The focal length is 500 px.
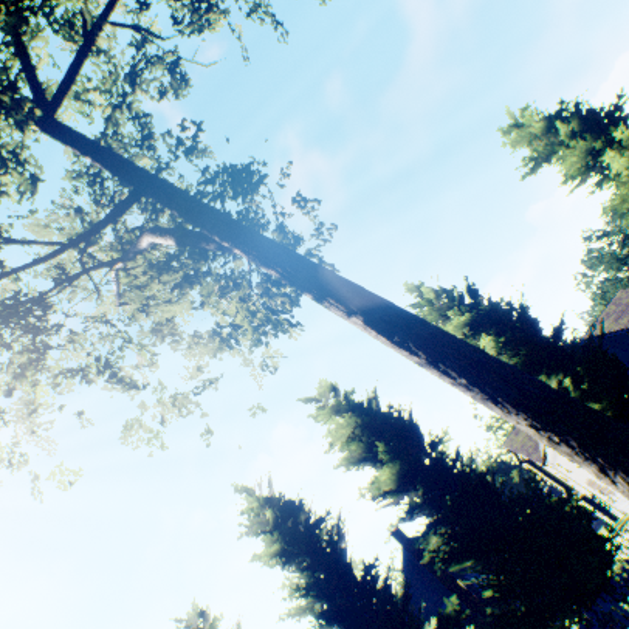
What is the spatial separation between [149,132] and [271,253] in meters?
7.19

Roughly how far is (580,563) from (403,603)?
595cm

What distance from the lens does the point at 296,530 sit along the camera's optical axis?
64.4 feet

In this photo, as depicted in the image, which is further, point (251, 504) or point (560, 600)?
point (251, 504)

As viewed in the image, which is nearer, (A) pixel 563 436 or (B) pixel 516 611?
(A) pixel 563 436

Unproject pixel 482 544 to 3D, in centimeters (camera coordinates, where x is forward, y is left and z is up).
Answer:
(1603, -508, -712)

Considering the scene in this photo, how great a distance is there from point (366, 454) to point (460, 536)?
3912 mm

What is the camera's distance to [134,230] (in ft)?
40.5

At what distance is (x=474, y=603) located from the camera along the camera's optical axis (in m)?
39.7

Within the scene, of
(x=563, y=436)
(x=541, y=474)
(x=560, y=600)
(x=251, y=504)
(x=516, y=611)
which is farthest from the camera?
(x=541, y=474)

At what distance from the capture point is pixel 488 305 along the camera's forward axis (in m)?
19.9

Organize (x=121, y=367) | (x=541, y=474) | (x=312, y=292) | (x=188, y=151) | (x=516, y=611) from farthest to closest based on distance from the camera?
1. (x=541, y=474)
2. (x=516, y=611)
3. (x=121, y=367)
4. (x=188, y=151)
5. (x=312, y=292)

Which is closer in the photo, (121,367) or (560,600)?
(121,367)

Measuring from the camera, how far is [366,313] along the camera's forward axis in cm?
700

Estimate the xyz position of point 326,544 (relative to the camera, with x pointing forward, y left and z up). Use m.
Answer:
(19.23, -0.34, -8.85)

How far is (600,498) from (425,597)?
17.8 metres

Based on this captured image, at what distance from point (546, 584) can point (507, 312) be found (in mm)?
10100

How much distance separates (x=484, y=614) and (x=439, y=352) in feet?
135

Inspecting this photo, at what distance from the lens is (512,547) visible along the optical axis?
653 inches

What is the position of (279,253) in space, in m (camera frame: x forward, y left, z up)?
(7.90, 0.60, 0.98)

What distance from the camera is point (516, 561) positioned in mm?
16289

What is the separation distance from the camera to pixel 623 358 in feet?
134

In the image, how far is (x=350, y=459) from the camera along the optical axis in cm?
1911
